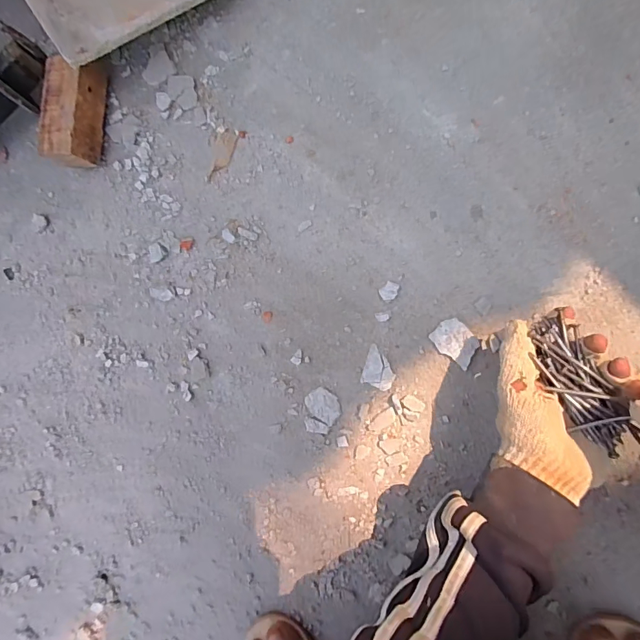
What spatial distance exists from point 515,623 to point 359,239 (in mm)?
339

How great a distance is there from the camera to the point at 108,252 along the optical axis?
0.486m

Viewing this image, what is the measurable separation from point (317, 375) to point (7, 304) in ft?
1.283

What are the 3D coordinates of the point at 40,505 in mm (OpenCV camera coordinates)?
(-335, 222, 503)

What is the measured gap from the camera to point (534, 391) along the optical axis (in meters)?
0.318

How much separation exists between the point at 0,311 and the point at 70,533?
0.281 metres

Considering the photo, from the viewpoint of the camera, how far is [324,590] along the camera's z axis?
0.445 m

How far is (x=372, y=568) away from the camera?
0.434m

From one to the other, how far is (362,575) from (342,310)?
10.85 inches

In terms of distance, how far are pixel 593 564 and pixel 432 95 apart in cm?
47.4

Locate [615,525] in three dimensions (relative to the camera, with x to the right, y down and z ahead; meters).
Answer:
(0.277, 0.193, 0.394)

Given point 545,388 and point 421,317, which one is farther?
point 421,317

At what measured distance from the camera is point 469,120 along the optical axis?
0.397 metres

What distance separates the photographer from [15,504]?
1.668 ft

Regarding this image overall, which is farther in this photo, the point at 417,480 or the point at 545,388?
the point at 417,480

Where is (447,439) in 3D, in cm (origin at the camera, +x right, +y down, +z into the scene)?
(12.8, 11.9, 41.9)

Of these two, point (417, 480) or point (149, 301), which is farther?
point (149, 301)

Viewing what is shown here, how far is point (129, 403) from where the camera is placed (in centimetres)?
48.5

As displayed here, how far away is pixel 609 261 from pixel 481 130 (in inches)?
6.69

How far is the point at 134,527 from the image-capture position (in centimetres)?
48.5

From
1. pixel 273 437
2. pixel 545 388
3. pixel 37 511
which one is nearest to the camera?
pixel 545 388

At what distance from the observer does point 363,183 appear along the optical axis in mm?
425

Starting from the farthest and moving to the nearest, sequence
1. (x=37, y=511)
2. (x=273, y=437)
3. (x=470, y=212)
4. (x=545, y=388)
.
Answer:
(x=37, y=511) > (x=273, y=437) > (x=470, y=212) > (x=545, y=388)
